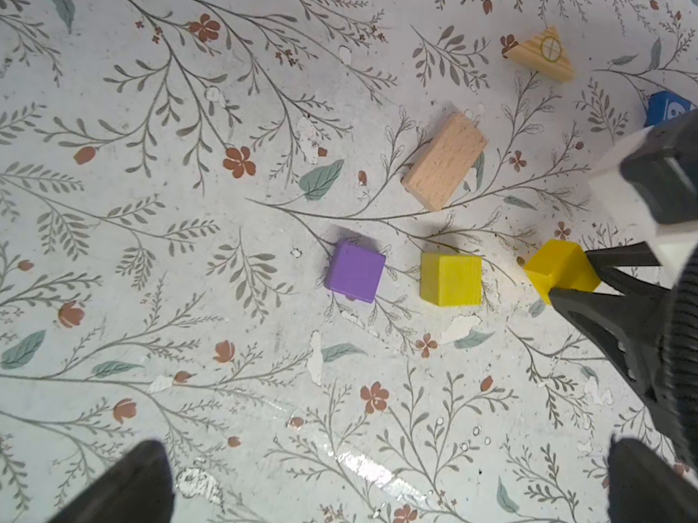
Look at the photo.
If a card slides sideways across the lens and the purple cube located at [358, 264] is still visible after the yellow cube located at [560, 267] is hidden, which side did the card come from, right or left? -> right
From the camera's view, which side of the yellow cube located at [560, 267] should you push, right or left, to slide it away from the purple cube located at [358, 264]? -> left
